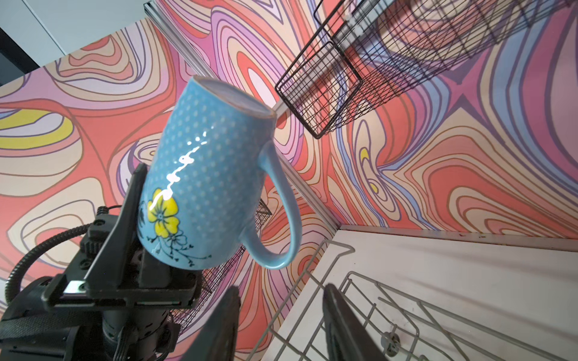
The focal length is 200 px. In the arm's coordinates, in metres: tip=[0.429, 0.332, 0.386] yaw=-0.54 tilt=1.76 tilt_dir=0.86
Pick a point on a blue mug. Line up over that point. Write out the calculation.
Blue mug: pixel (206, 186)
Spot straight below the gripper: below the picture
Gap right in the picture ≈ 0.003 m
Gap up in the picture ≈ 0.018 m
Picture right, in the arm's axes = (cos(yaw), sin(yaw)) = (cos(-0.54), sin(-0.54)) = (0.858, -0.514)
Picture up, in the arm's axes = (-sin(yaw), cos(yaw)) = (0.514, 0.858)
Move = gap right * picture right + gap up * picture up = 0.003 * (0.858, -0.514) + 0.018 * (0.514, 0.858) = (0.012, 0.014) m
Target = tip + move = (0.429, 0.332) + (0.012, 0.014) = (0.441, 0.346) m
Distance to move = sqrt(0.012^2 + 0.014^2) = 0.018 m
Lined up to begin with (within 0.02 m)? 0.018 < 0.02, so yes
